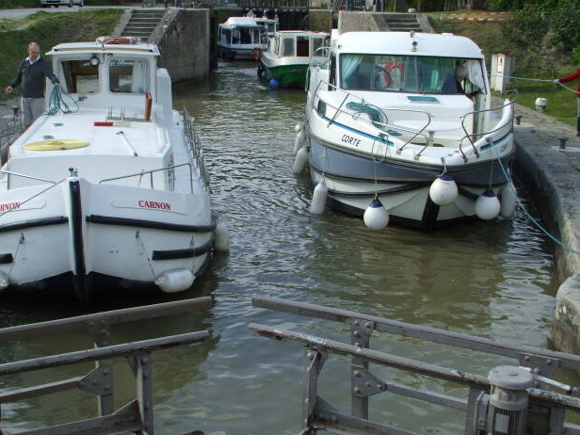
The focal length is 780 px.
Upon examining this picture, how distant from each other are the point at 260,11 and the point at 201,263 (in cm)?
3836

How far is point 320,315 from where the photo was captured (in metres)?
4.54

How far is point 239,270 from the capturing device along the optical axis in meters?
9.33

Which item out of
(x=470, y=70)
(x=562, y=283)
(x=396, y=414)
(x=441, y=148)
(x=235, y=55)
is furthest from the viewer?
(x=235, y=55)

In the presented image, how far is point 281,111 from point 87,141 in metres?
13.3

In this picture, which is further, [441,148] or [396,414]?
[441,148]

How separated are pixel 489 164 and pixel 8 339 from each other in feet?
25.9

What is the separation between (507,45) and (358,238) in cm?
1794

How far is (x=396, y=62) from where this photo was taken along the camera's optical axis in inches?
504

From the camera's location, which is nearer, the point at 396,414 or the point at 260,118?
the point at 396,414

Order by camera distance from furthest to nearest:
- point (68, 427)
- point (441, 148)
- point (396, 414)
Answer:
1. point (441, 148)
2. point (396, 414)
3. point (68, 427)

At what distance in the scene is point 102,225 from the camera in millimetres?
7325

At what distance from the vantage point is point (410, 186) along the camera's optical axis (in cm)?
1053

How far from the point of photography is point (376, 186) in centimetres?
1079

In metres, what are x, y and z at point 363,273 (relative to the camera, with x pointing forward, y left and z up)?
(9.47, -0.89, -0.68)

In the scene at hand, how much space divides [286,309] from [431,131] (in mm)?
7072

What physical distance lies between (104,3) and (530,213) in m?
49.4

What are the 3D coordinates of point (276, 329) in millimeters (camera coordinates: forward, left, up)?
(4385, 77, -628)

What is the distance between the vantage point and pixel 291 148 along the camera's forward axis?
16.8 metres

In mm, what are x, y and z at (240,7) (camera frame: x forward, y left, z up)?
(47581, 3010, 12782)

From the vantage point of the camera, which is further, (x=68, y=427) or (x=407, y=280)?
(x=407, y=280)

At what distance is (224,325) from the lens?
7.85 metres

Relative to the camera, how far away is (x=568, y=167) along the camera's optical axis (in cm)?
1262
